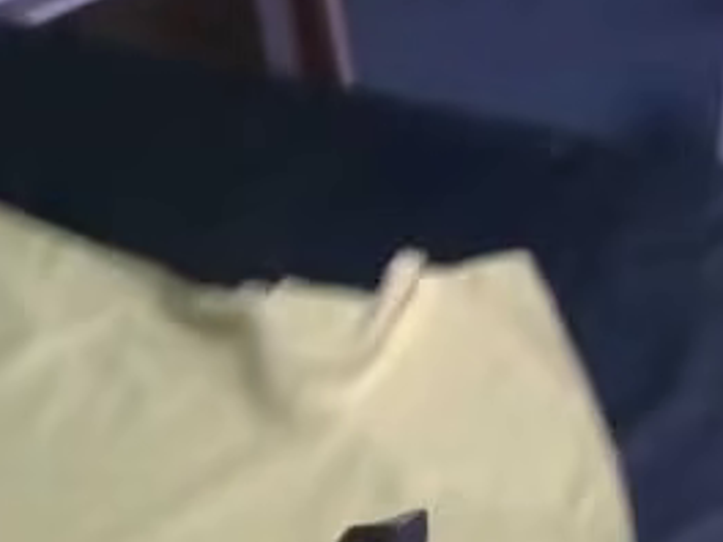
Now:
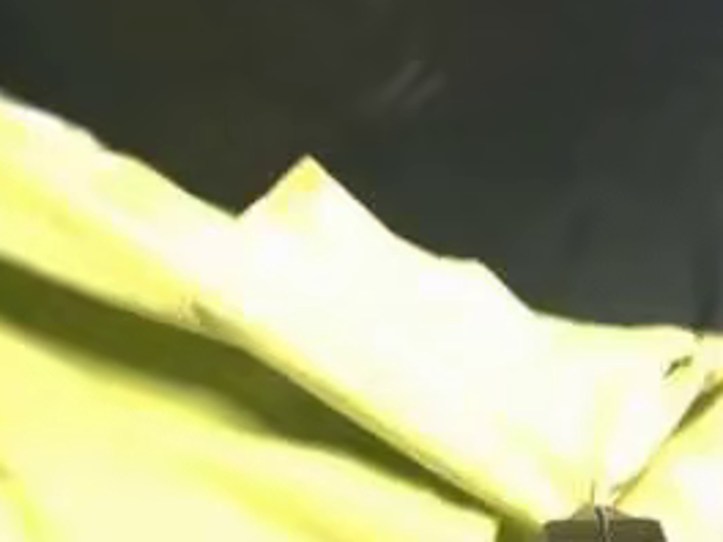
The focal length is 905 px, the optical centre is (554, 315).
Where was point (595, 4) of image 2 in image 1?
[433, 221]
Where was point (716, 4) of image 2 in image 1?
[536, 217]
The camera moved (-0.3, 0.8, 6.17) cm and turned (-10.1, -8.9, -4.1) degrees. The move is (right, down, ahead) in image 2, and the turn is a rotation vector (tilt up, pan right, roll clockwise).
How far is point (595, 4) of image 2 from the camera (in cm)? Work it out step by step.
Same point in image 1: (433, 221)
Lens distortion: small
Without the rotation = (433, 221) rotated by (10.1, 8.9, 4.1) degrees = (586, 53)
Shift in y = 53 − 4 = 49 px
Pixels from centre = 53 − 315 = -262 px
Depth = (focal length × move down − pixels from centre × move ahead) / shift = (905 × 0.8 − (-262) × 6.17) / 49 = (724 − (-1616.54)) / 49 = 2340.54 / 49 = 47.8 cm
